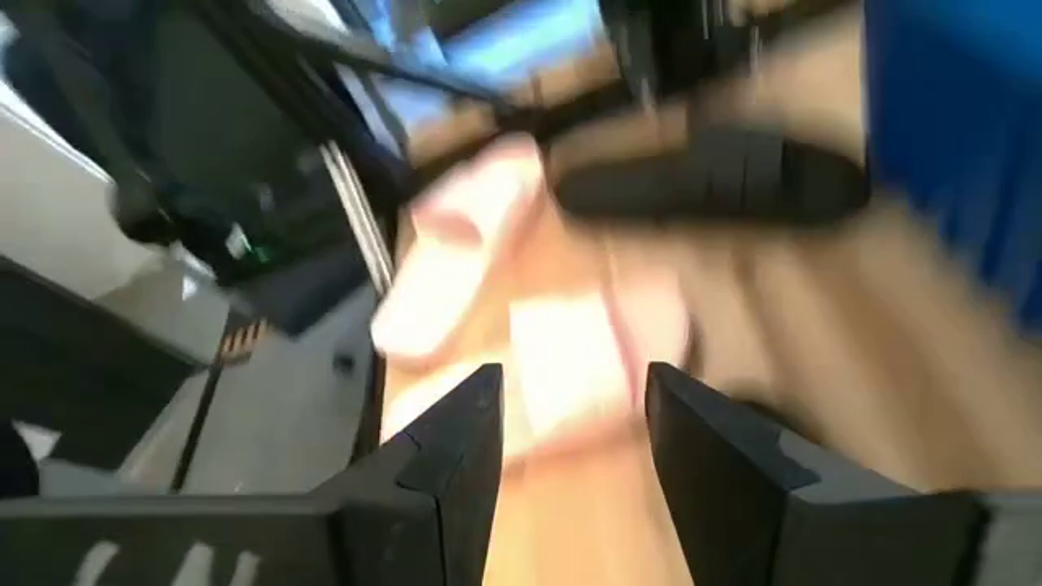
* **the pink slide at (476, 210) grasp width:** 9.3 centimetres
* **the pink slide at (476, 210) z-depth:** 49.5 centimetres
